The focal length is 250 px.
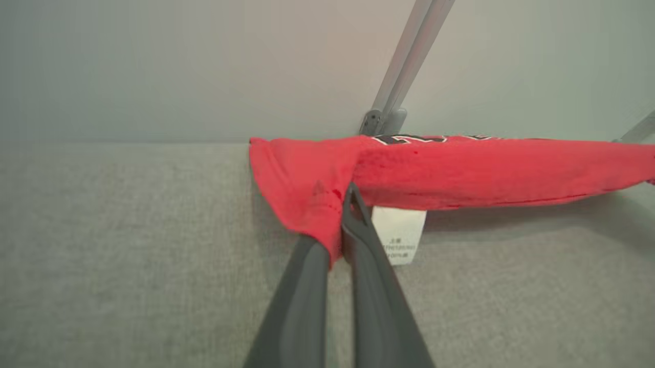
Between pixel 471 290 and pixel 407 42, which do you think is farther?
pixel 407 42

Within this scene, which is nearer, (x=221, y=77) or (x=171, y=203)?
(x=171, y=203)

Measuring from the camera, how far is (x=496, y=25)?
0.44 meters

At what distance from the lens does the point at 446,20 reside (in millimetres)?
419

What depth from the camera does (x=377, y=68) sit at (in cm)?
45.2

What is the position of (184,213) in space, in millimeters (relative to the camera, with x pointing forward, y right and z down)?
(132, -75, 20)

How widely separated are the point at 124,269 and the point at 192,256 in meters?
0.03

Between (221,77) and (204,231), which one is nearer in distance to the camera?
(204,231)

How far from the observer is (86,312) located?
9.1 centimetres

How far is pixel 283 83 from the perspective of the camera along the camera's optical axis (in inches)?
16.88

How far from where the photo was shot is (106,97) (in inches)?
14.70

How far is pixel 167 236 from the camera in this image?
0.12 metres

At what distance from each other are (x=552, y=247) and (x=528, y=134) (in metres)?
0.68

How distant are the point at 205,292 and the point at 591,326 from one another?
8.53 inches

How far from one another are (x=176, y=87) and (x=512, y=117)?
764 mm

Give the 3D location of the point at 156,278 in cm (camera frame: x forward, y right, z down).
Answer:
(10.6, -7.3, 4.4)

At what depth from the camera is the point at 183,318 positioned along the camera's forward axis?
9.7 cm
